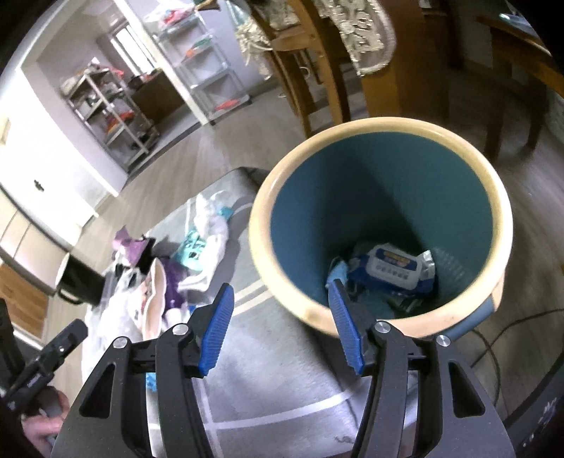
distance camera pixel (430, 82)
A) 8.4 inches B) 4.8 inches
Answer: A)
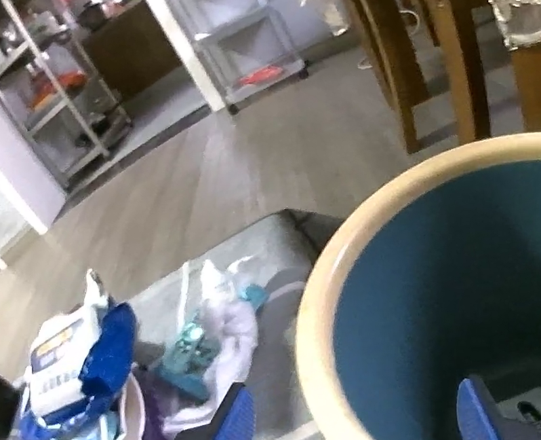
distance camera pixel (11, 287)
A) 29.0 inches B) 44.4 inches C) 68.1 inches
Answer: C)
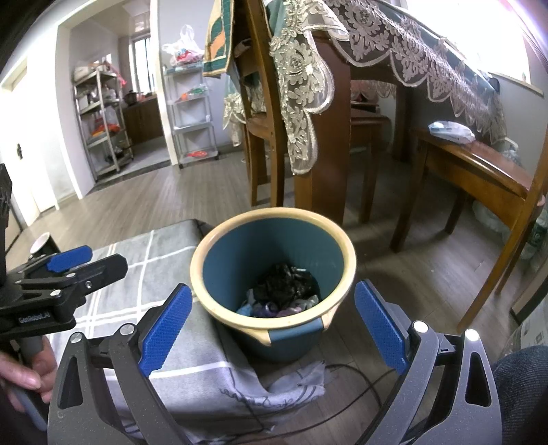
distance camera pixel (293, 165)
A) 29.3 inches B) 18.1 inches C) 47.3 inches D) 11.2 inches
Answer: B)
